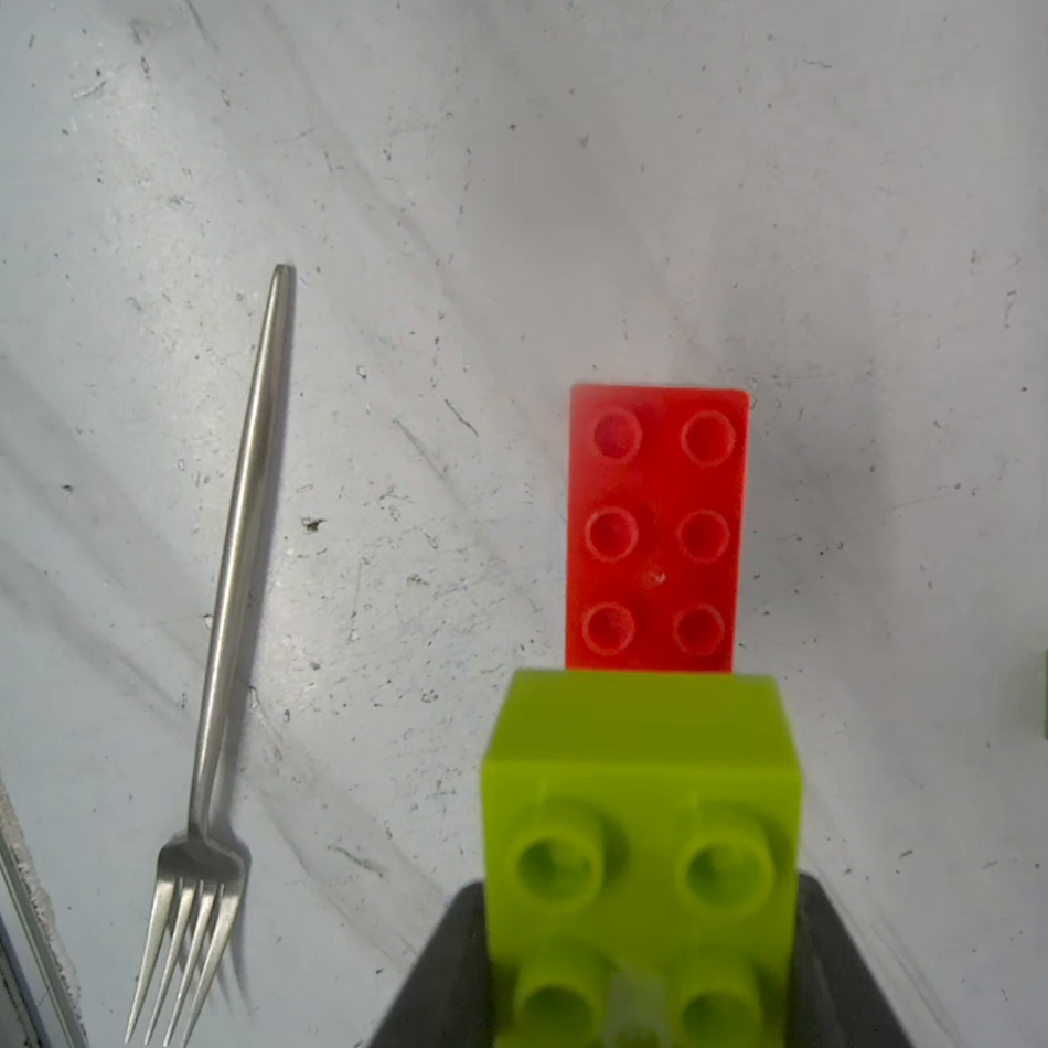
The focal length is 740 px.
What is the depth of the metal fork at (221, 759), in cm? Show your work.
True size: about 21.5 cm
Opposite edges: (171, 1047), (291, 366)
Size in pixels = sqrt((291 - 171)^2 + (1047 - 366)^2) = 691 px
Distance from the camera = focal length * true size / size in pixels = 740 * 21.5 / 691 = 23.0 cm
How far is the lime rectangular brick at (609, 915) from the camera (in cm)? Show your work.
True size: about 3.3 cm
Opposite edges: (487, 915), (795, 915)
Size in pixels = 795 - 487 = 308 px
Distance from the camera = focal length * true size / size in pixels = 740 * 3.3 / 308 = 7.9 cm
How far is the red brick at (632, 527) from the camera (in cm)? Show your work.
True size: about 3.1 cm
Opposite edges: (568, 525), (741, 531)
Size in pixels = sqrt((741 - 568)^2 + (531 - 525)^2) = 173 px
Distance from the camera = focal length * true size / size in pixels = 740 * 3.1 / 173 = 13.3 cm
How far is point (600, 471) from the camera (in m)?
0.133
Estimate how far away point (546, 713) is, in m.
0.085
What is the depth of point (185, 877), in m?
0.235
